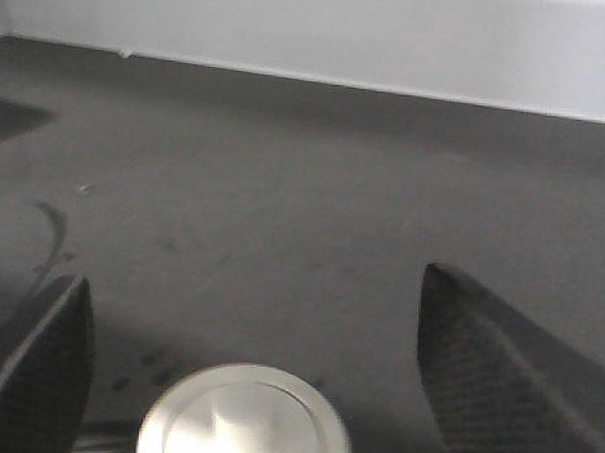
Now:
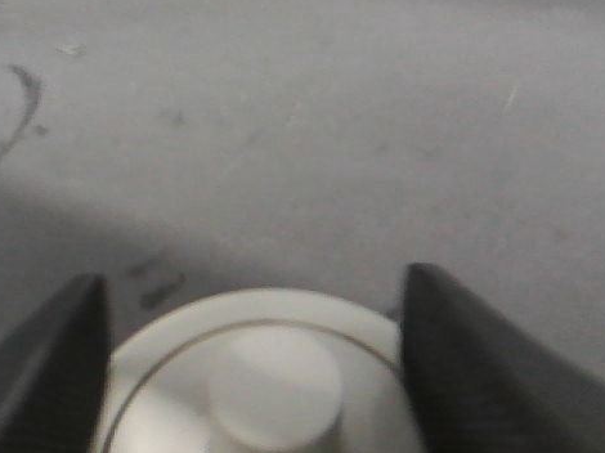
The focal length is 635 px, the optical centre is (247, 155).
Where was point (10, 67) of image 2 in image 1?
[38, 204]
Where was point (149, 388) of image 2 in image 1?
[186, 408]
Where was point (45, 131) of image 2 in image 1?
[72, 257]
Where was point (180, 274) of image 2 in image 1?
[179, 360]
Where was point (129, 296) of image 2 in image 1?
[145, 376]
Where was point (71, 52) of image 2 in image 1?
[83, 190]
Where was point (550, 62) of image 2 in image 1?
[437, 196]
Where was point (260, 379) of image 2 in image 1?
[238, 395]
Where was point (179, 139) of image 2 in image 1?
[171, 261]
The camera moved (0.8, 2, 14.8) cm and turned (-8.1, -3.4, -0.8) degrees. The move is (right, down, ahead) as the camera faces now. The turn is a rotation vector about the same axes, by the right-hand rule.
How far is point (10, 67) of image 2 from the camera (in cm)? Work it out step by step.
Match in image 1: (38, 204)
Lens distortion: small
With the camera's turn undone = (38, 204) rotated by (8.1, 3.4, 0.8) degrees = (79, 111)
Disparity in x = 79 - 10 = 69 px
Pixels from centre = 79 - 247 = -168 px
Depth = (focal length * move right - pixels from centre * move ahead) / disparity = (635 * 0.8 - (-168) * 14.8) / 69 = (508 - (-2486.4)) / 69 = 2994.4 / 69 = 43.4 cm
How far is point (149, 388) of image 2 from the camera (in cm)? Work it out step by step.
Match in image 1: (186, 408)
Lens distortion: small
With the camera's turn undone = (186, 408) rotated by (8.1, 3.4, 0.8) degrees = (223, 308)
Disparity in y = 308 - 388 = -80 px
Pixels from centre = 308 - 155 = 153 px
Depth = (focal length * move down - pixels from centre * move ahead) / disparity = (635 * 2 - 153 * 14.8) / (-80) = (1270 - 2264.4) / (-80) = -994.4 / (-80) = 12.4 cm
